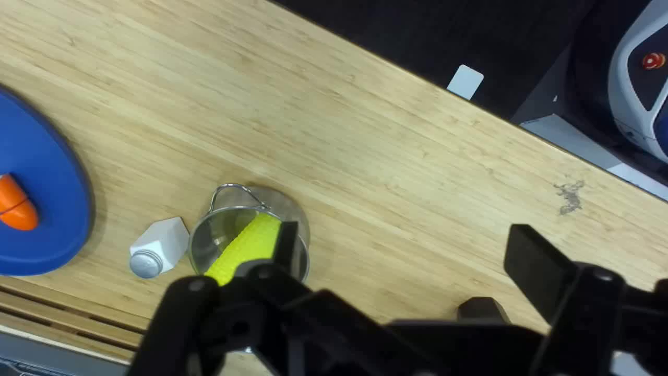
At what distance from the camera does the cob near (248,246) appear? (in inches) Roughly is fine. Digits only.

14

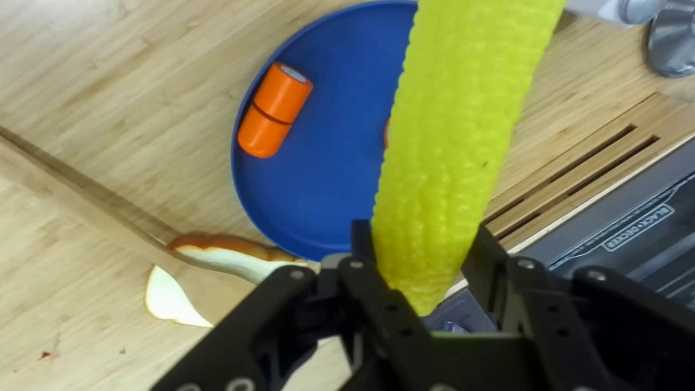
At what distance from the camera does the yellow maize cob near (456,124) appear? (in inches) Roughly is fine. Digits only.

5

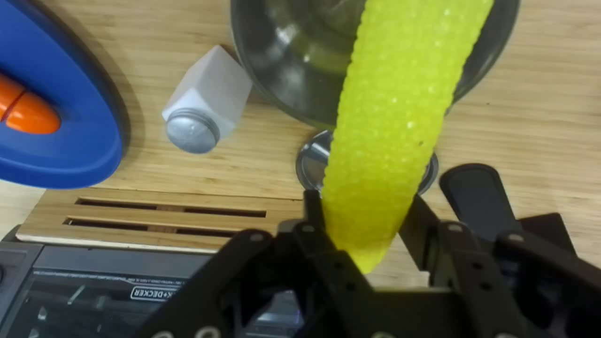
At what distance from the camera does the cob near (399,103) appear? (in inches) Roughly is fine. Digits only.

5

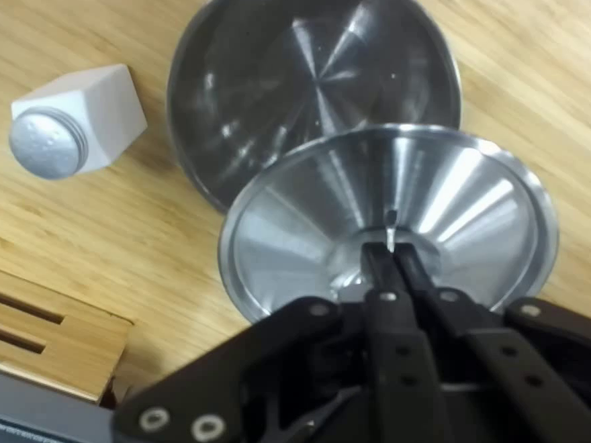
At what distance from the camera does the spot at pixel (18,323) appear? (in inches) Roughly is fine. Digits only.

13

